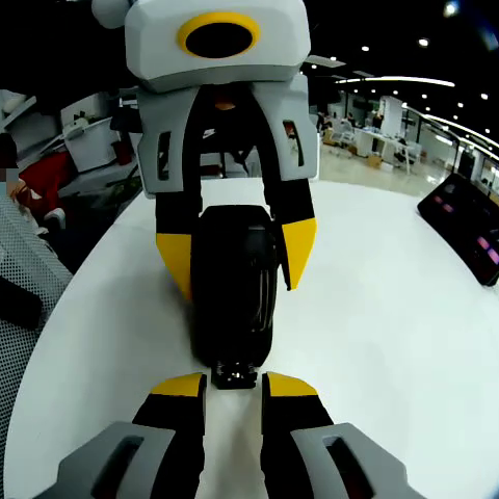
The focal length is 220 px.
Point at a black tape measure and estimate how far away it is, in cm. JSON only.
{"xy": [232, 286], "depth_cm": 10.9}
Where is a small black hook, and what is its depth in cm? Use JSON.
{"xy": [234, 371], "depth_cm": 12.5}
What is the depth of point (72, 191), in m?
0.937
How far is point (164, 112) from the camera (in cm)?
9.6
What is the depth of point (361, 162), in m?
3.028
